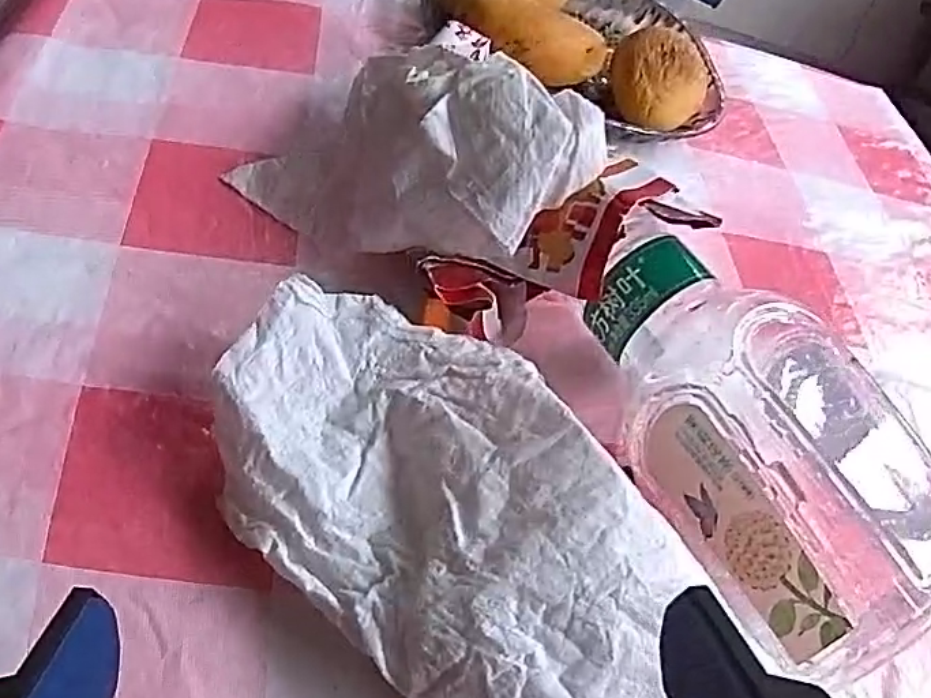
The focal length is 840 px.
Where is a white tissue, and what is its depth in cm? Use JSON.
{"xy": [408, 473], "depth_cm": 19.5}
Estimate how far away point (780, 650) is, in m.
0.193
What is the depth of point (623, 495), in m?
0.177
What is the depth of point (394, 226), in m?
0.251
